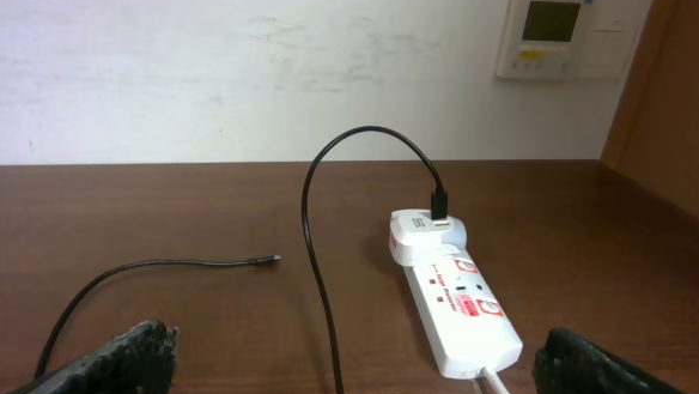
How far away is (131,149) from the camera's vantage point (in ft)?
1.92

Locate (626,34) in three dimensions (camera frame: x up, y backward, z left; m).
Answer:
(0.253, -0.590, -0.431)

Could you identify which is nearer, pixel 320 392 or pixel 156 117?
pixel 320 392

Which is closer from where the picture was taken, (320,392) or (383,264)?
(320,392)

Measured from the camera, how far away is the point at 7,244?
40.9cm

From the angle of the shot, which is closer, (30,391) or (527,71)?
(30,391)

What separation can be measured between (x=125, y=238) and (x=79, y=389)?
41.0cm

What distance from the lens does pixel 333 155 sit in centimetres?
62.8

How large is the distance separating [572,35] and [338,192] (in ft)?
1.41

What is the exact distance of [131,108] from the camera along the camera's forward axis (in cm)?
55.6

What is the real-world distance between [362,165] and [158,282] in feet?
1.14

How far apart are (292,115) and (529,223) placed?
36.6 cm

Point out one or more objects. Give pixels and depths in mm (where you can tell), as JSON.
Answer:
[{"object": "cable", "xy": [307, 231]}, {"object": "socket", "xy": [466, 310], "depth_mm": 308}, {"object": "thermostat panel", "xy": [554, 30], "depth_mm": 572}]

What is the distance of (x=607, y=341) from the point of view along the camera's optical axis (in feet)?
1.04

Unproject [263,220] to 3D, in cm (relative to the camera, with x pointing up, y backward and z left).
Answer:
(-2.9, -46.6, 10.1)

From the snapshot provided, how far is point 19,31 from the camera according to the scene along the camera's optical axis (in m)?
0.50

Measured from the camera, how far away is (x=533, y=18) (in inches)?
22.06

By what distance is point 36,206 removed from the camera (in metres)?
0.48
